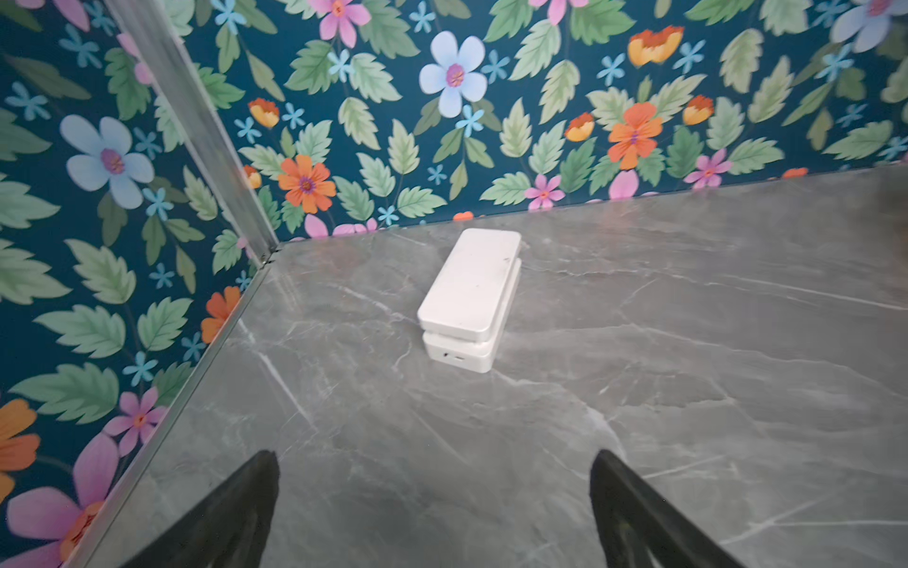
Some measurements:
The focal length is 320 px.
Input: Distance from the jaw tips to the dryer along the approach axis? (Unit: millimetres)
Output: Not found.
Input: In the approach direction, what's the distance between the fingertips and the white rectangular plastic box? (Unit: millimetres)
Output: 199mm.
